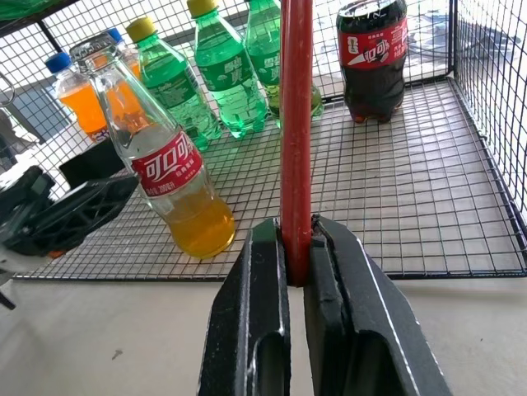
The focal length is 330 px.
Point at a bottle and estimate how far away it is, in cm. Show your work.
Position in the image: (156, 150)
Edges: (91, 39), (217, 253)
Size in the image = sqrt((217 - 91)**2 + (253 - 39)**2) = 248 px
Physical size ~ 18.2 cm
Depth = focal length * physical size / size in the image = 330 * 18.2 / 248 = 24.2 cm
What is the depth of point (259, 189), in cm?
32.7
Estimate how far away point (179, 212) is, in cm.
26.0
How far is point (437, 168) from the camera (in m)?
0.265
